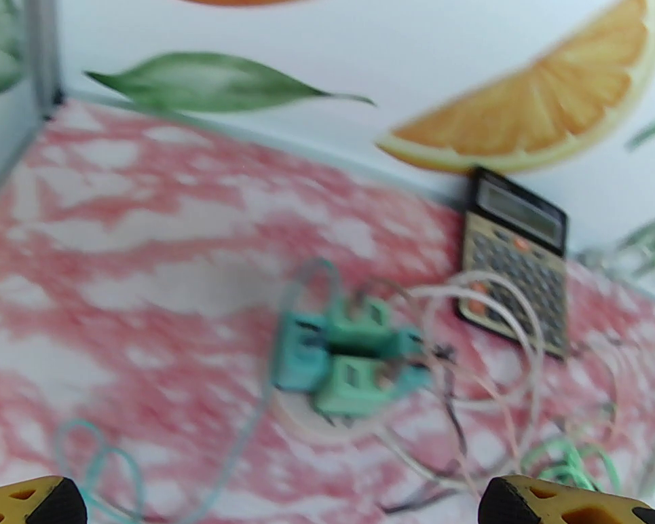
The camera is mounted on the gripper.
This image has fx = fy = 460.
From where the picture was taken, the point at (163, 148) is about 0.419 meters away.
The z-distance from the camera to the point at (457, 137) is 0.464 meters.
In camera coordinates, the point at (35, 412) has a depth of 0.258 meters.
